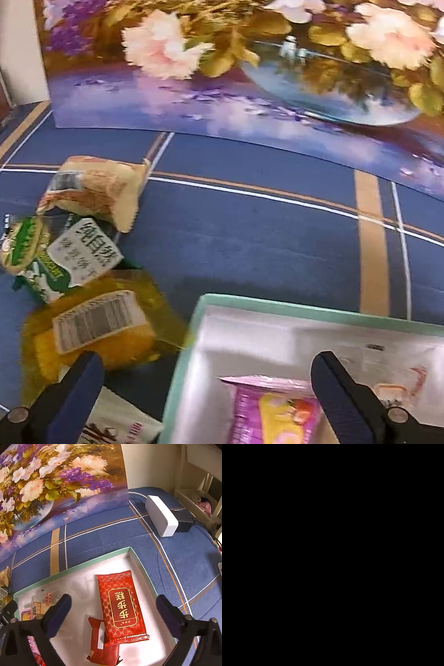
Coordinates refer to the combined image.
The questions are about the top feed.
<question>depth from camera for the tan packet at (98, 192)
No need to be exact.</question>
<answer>The camera is 21 centimeters from the tan packet at (98, 192).</answer>
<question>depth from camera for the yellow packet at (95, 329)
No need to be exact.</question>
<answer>The camera is 13 centimeters from the yellow packet at (95, 329).</answer>
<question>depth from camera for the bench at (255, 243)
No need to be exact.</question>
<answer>The camera is 22 centimeters from the bench at (255, 243).</answer>
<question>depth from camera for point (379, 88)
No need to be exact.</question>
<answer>The camera is 22 centimeters from point (379, 88).</answer>
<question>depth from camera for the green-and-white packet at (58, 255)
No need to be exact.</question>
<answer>The camera is 17 centimeters from the green-and-white packet at (58, 255).</answer>
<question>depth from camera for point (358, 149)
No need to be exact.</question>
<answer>The camera is 26 centimeters from point (358, 149).</answer>
